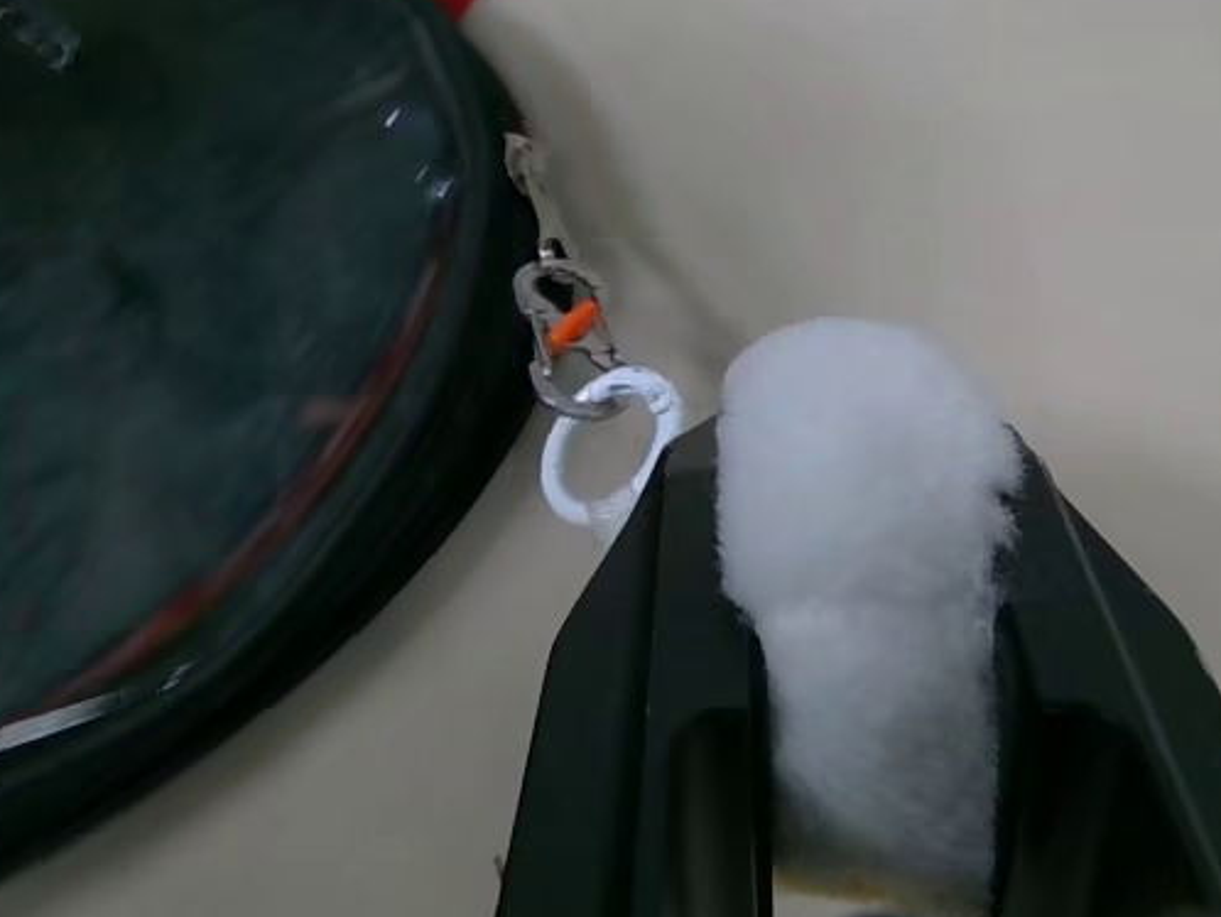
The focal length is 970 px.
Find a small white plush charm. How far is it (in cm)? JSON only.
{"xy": [871, 459], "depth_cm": 6.7}
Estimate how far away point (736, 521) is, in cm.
6.8
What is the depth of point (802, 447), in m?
0.068
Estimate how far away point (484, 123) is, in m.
0.172
